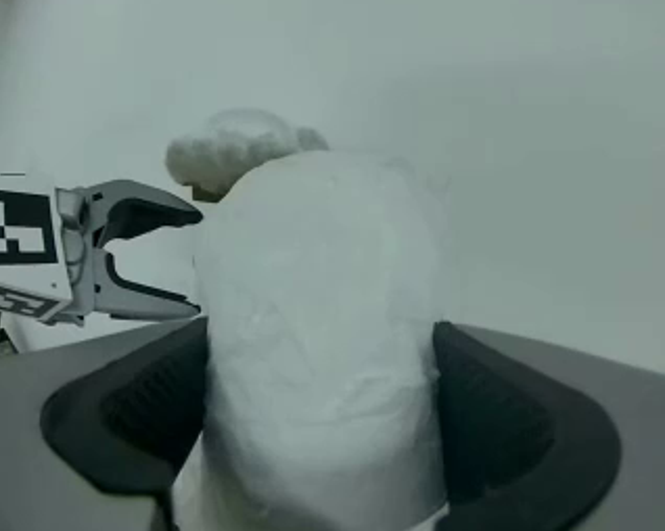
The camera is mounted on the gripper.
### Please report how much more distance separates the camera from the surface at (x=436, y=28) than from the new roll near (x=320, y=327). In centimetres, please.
16.8

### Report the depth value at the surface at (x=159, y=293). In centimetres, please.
25.5

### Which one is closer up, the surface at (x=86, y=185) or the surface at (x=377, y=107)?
surface at (x=377, y=107)

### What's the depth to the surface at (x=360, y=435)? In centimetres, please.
8.1

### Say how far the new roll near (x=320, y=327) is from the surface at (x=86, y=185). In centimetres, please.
81.0

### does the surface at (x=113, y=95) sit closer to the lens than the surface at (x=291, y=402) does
no

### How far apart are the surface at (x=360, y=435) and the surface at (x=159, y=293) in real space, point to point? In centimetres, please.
23.1

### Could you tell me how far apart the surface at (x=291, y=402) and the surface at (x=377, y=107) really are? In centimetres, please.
30.2

